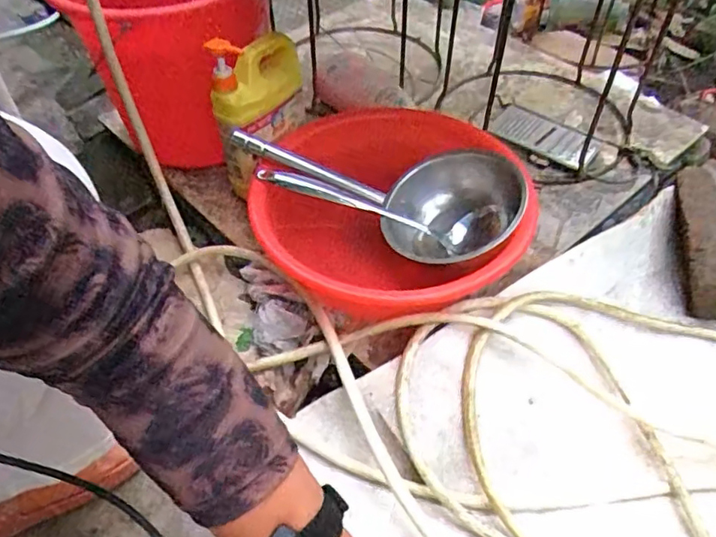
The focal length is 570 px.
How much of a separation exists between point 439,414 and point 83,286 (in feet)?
1.538

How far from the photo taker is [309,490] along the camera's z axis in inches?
13.35

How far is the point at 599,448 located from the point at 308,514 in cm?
52.4

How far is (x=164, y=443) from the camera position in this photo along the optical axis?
1.009 feet

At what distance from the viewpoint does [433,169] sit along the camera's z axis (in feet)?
2.515

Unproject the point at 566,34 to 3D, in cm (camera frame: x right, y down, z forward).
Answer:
(50.7, -56.8, 138.5)

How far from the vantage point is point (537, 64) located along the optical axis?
1167 millimetres

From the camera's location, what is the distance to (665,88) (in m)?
1.323

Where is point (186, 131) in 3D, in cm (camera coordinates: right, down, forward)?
(-25.4, -20.2, 83.6)

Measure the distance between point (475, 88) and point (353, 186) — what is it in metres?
0.495

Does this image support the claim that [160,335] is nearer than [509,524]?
Yes

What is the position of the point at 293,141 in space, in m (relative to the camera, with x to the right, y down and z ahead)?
(-0.097, -0.190, 0.850)

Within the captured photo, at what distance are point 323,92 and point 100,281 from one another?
82.1 cm

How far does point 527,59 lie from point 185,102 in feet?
2.463

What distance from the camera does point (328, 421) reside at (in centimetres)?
66.6

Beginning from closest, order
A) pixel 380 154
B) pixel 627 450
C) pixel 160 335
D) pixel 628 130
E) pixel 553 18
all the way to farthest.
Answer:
pixel 160 335
pixel 627 450
pixel 380 154
pixel 628 130
pixel 553 18

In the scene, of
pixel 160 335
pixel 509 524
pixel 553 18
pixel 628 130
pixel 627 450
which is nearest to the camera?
pixel 160 335

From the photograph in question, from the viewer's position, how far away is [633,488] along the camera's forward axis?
2.348ft

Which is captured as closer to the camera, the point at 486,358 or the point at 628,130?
the point at 486,358

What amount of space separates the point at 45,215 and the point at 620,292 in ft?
2.620

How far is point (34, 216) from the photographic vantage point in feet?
0.817

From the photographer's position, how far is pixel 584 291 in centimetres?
79.1

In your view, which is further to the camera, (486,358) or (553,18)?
(553,18)
